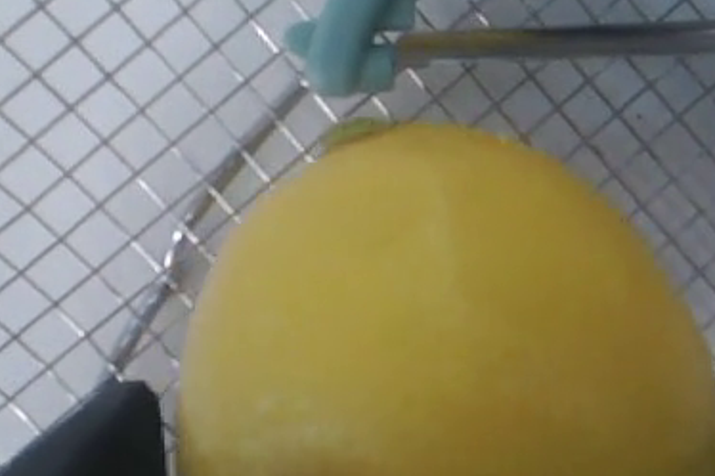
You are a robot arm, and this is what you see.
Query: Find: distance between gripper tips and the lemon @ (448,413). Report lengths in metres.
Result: Around 0.030 metres to the lemon @ (448,413).
